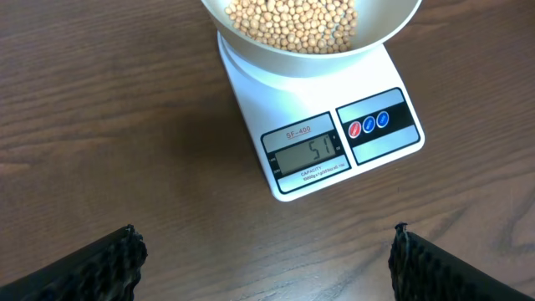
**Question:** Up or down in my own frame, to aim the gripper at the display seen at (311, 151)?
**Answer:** down

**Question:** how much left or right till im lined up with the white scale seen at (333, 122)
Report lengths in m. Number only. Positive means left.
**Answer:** -0.057

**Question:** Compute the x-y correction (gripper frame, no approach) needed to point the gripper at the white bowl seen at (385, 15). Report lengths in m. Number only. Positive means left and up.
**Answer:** -0.092, 0.075

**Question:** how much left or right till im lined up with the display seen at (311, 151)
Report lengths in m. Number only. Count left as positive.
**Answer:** -0.037

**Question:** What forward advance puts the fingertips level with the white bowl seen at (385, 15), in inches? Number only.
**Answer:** 6.6

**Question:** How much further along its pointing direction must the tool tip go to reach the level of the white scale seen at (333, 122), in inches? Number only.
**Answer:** 6.3

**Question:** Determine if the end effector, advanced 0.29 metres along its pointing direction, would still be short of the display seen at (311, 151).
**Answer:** No.

